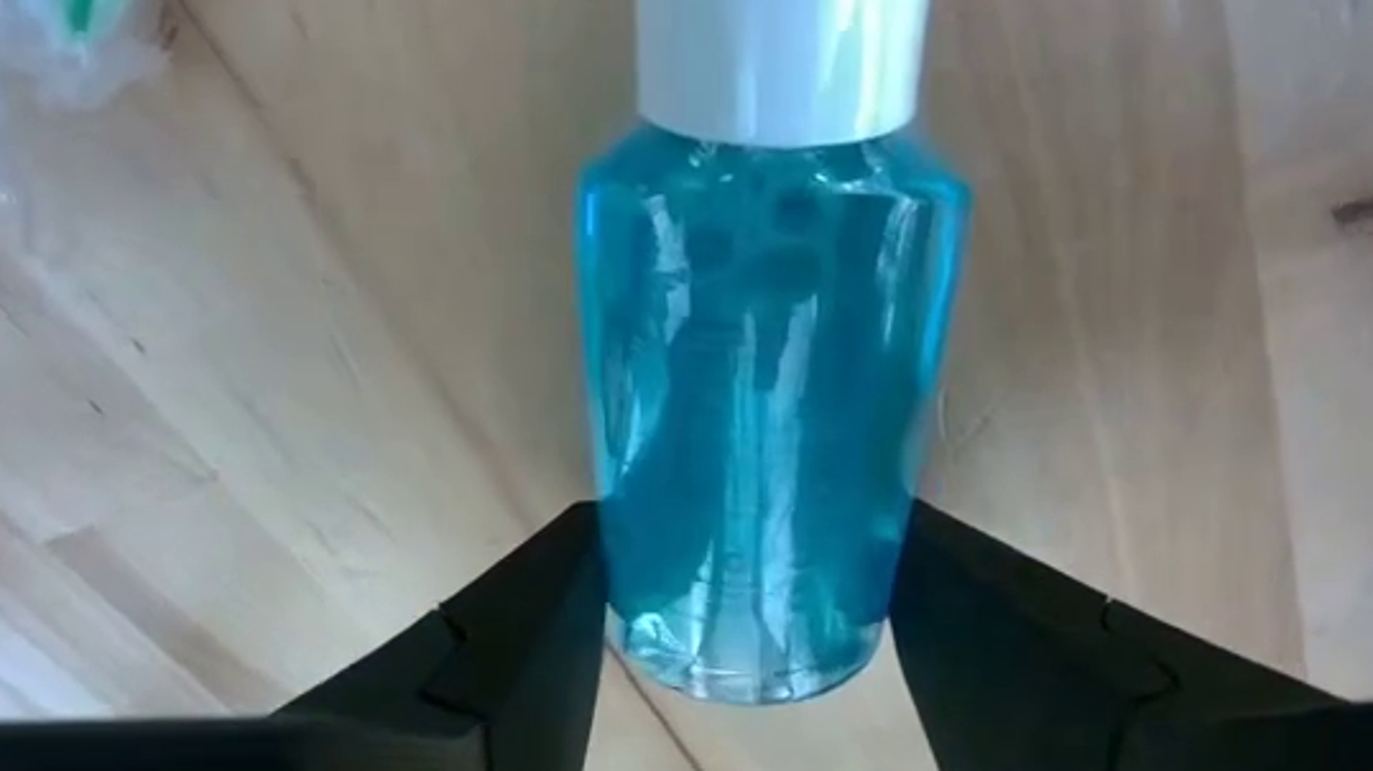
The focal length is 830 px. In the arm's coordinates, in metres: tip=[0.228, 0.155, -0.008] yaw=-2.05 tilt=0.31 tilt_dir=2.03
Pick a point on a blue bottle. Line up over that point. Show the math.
Blue bottle: at (774, 213)
Where the gripper would land: (761, 544)
Offset right in the image ≈ 0.000 m
Offset up in the image ≈ 0.051 m
Image right, in the arm's axes = (cos(yaw), sin(yaw)) = (cos(-2.05), sin(-2.05)) = (-0.461, -0.887)
Image up, in the arm's axes = (-sin(yaw), cos(yaw)) = (0.887, -0.461)
Move = offset right × image right + offset up × image up = 0.000 × (-0.461, -0.887) + 0.051 × (0.887, -0.461) = (0.045, -0.024) m
New position = tip + move = (0.228, 0.155) + (0.045, -0.024) = (0.273, 0.131) m
Length of the move = √(0.045² + (-0.024)²) = 0.051 m
Lined up before moving (within 0.02 m)? 0.051 ≥ 0.02, so no
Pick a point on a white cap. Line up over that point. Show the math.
White cap: at (779, 29)
Where the gripper would land: (761, 544)
Offset right in the image ≈ -0.001 m
Offset up in the image ≈ 0.065 m
Image right, in the arm's axes = (cos(yaw), sin(yaw)) = (cos(-2.05), sin(-2.05)) = (-0.461, -0.887)
Image up, in the arm's axes = (-sin(yaw), cos(yaw)) = (0.887, -0.461)
Move = offset right × image right + offset up × image up = -0.001 × (-0.461, -0.887) + 0.065 × (0.887, -0.461) = (0.058, -0.029) m
New position = tip + move = (0.228, 0.155) + (0.058, -0.029) = (0.286, 0.126) m
Length of the move = √(0.058² + (-0.029)²) = 0.065 m
Lined up before moving (within 0.02 m)? 0.065 ≥ 0.02, so no
